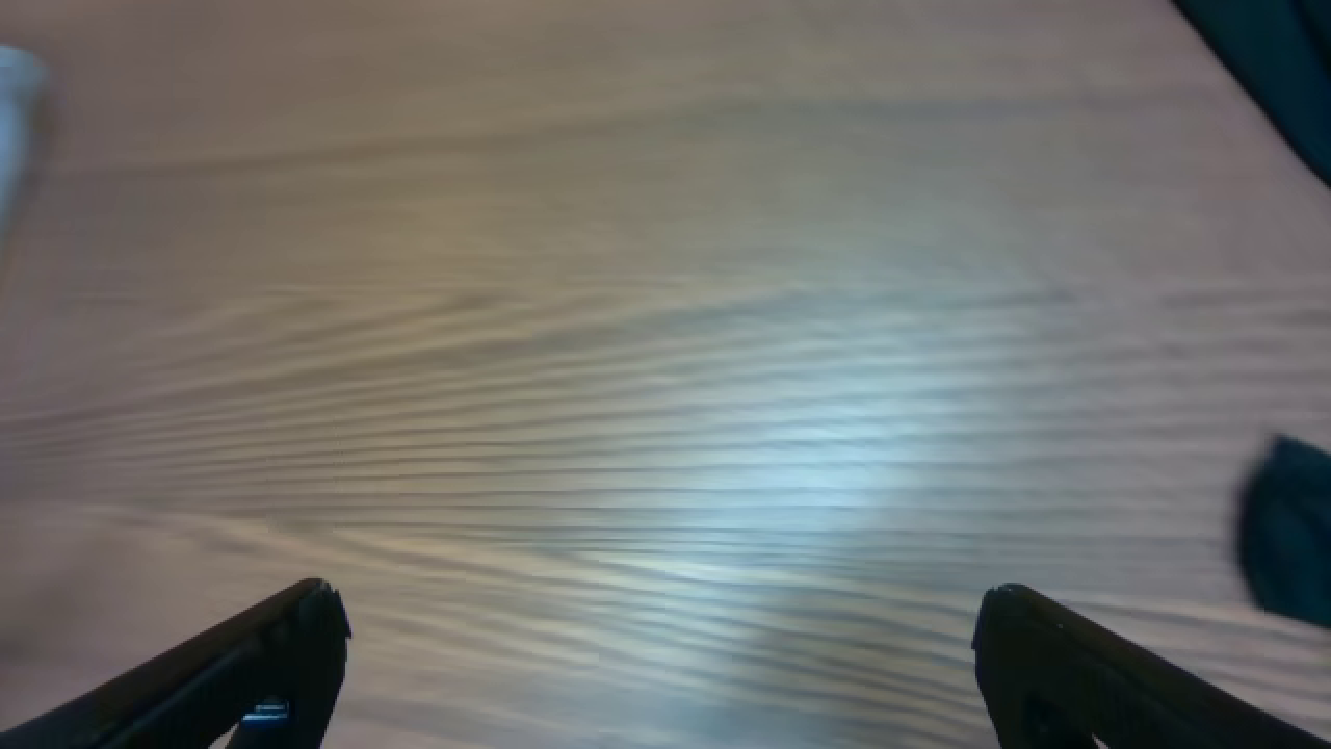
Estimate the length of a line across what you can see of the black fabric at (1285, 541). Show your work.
Actual size ≈ 6.1 cm
Opposite edges: (1285, 437), (1285, 614)
Size in the image = 614 − 437 = 177 px
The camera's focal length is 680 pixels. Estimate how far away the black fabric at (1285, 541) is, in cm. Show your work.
Depth = focal length × actual size / size in the image = 680 × 6.1 / 177 = 23.4 cm
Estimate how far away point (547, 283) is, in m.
0.333
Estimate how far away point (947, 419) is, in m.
0.272
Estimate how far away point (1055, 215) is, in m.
0.279
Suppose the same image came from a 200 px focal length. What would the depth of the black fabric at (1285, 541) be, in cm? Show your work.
Depth = focal length × actual size / size in the image = 200 × 6.1 / 177 = 6.9 cm
